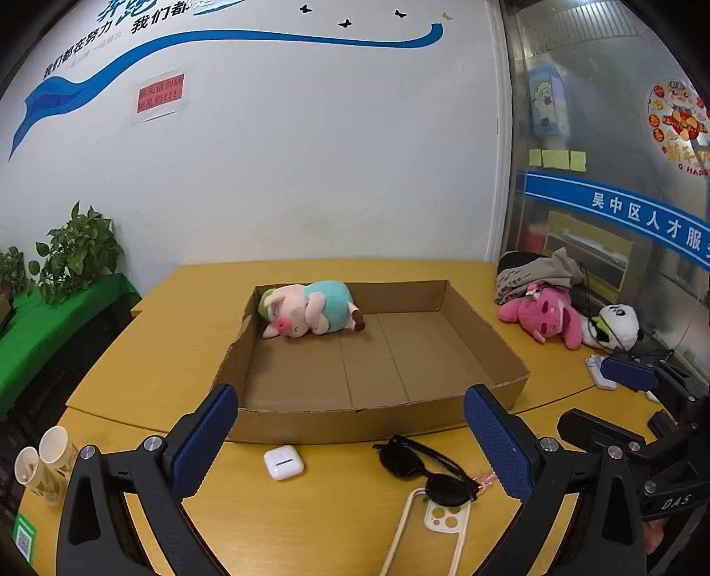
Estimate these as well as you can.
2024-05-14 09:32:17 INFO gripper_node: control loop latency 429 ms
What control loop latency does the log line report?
The log line reports a control loop latency of 429 ms.
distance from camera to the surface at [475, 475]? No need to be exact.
28 centimetres
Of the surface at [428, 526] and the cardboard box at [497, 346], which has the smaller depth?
the surface at [428, 526]
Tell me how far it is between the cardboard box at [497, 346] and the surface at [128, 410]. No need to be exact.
65 centimetres
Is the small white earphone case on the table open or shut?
Shut
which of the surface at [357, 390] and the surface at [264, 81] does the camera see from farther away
the surface at [264, 81]
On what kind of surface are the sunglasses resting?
A yellow wooden tabletop
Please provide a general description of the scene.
Two dark gripper arms with blue pads extend over a yellow table on which several items, including sunglasses and soft toys, are arranged around a shallow cardboard container. A white wall with blue decoration stands behind the table, with a glass partition to the right. Green plants stand on a green-covered surface to the left.
